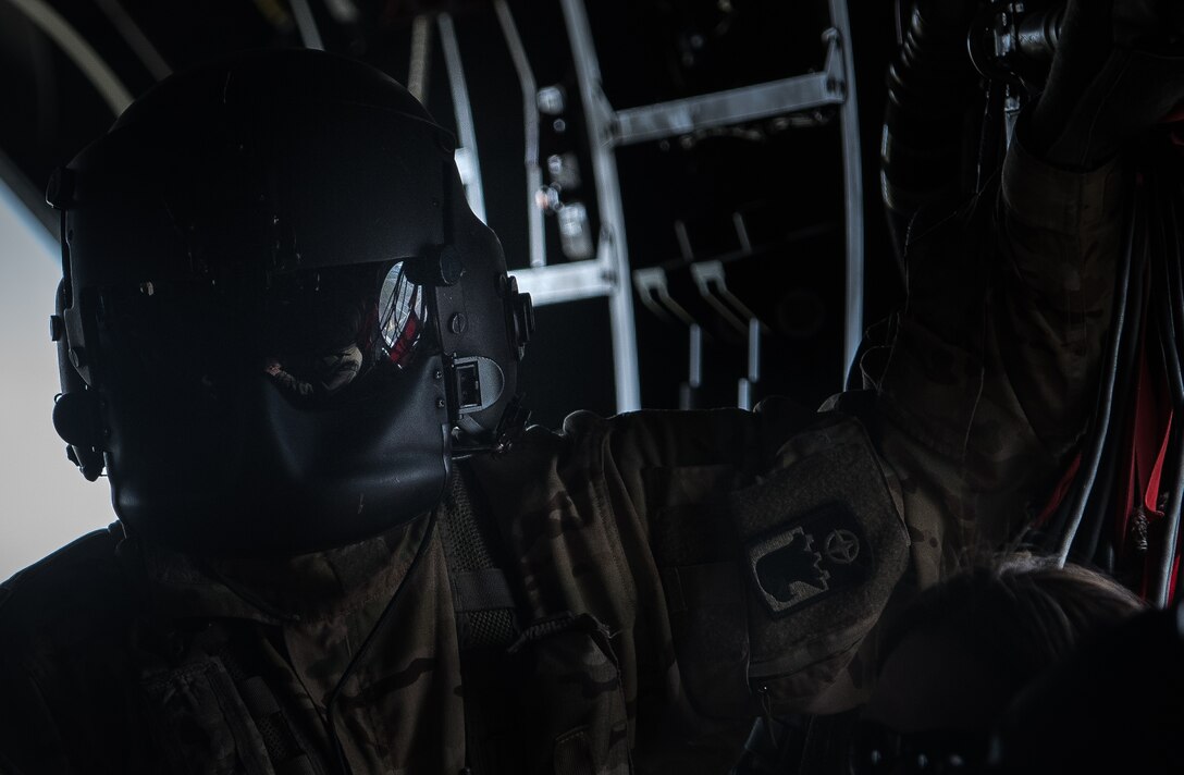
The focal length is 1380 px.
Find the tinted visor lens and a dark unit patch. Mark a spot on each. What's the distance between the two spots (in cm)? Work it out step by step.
Tinted visor lens: pixel (268, 331), depth ≈ 88.4 cm
Dark unit patch: pixel (809, 558), depth ≈ 94.8 cm
Difference in the image plane ≈ 38.9 cm
Depth difference = 94.8 - 88.4 = 6.4 cm
Distance = √(difference in the image plane² + depth difference²) = √(38.9² + 6.4²) = 39.4 cm
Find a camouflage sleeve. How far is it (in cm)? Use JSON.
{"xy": [996, 352], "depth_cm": 89.3}
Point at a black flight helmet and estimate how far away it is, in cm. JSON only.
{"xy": [279, 309], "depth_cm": 88.6}
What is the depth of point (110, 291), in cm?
90.4
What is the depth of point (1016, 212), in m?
0.852
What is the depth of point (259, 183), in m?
0.898
